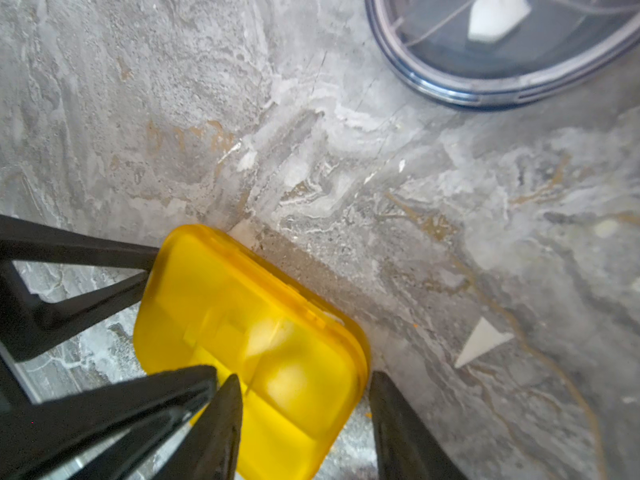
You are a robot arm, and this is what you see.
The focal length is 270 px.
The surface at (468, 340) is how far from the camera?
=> 9.3 cm.
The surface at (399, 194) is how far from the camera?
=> 9.7 cm.
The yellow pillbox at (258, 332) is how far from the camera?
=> 10.1 cm.
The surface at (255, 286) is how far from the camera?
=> 10.1 cm.
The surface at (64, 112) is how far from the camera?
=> 16.2 cm.
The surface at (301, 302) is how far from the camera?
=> 10.1 cm.
